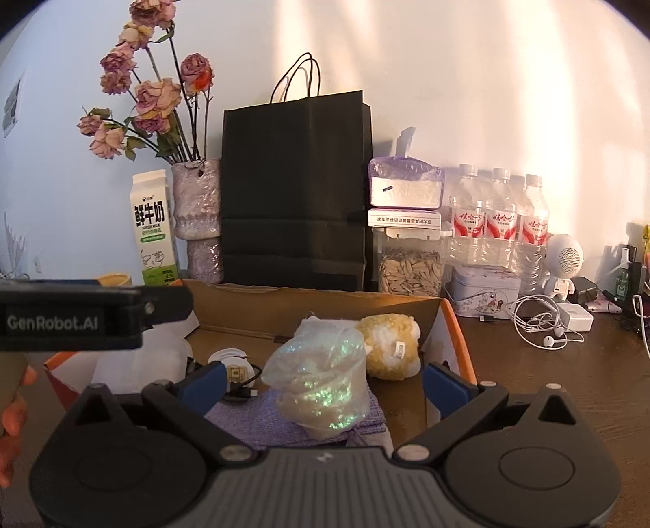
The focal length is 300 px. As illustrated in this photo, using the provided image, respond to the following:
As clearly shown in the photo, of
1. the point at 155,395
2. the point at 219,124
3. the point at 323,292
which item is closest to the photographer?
the point at 155,395

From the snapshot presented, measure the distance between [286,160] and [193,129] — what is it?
0.178 metres

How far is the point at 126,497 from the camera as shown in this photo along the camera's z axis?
0.115 ft

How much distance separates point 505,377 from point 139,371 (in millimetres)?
344

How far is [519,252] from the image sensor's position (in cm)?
44.6

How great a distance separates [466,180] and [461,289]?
0.633ft

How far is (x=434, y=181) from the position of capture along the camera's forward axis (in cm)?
37.2

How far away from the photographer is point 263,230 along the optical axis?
0.488 meters

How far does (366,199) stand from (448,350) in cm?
26.4

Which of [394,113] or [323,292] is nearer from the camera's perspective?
[323,292]

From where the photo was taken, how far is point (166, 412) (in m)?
0.067

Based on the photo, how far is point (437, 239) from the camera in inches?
15.62

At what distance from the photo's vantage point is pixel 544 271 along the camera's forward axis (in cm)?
44.9

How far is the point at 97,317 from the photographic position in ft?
0.292

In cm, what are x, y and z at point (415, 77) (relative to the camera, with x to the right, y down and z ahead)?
(15.9, -38.7, 42.4)

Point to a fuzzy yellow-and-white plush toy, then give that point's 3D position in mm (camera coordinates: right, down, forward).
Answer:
(389, 345), at (47, 38, 219)

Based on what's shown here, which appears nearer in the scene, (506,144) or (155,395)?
(155,395)

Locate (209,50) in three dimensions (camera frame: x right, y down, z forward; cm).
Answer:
(-26.5, -54.8, 47.7)

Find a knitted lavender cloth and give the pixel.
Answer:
(291, 427)

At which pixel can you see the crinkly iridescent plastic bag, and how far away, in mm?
[321, 381], 154 mm

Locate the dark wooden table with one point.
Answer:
[569,385]
